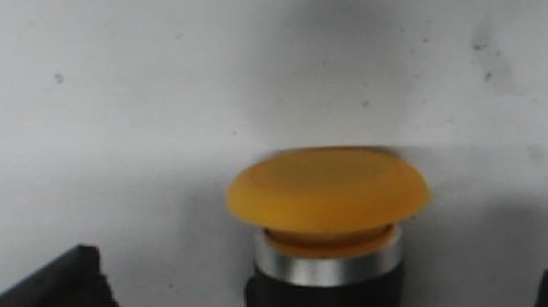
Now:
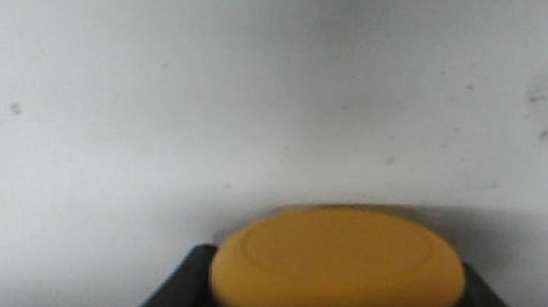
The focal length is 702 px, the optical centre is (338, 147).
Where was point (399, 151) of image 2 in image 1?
[371, 96]
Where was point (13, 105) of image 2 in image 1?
[57, 75]
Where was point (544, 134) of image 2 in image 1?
[488, 75]
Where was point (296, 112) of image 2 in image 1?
[285, 70]
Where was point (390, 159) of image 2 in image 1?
[365, 104]
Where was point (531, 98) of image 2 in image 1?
[475, 46]
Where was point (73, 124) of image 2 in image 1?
[106, 89]
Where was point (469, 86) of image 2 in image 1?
[424, 40]
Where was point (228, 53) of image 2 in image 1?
[228, 25]
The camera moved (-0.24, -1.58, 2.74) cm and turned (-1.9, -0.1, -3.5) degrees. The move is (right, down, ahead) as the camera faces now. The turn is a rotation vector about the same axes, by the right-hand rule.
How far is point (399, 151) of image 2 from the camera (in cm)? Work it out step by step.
In image 1: (371, 96)
Lens distortion: small
Without the rotation = (371, 96) rotated by (1.9, 0.1, 3.5) degrees = (376, 75)
Parallax in y = 75 - 151 = -76 px
Pixels from centre = 75 - 147 = -72 px
Depth = (focal length × move down - pixels from centre × move ahead) / parallax = (702 × (-1.58) - (-72) × 2.74) / (-76) = (-1109.16 - (-197.28)) / (-76) = -911.88 / (-76) = 12.0 cm
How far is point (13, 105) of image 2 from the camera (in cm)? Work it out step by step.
In image 1: (57, 75)
Lens distortion: small
Without the rotation = (57, 75) rotated by (1.9, 0.1, 3.5) degrees = (63, 34)
Parallax in y = 34 - 105 = -71 px
Pixels from centre = 34 - 147 = -113 px
Depth = (focal length × move down - pixels from centre × move ahead) / parallax = (702 × (-1.58) - (-113) × 2.74) / (-71) = (-1109.16 - (-309.62)) / (-71) = -799.54 / (-71) = 11.3 cm
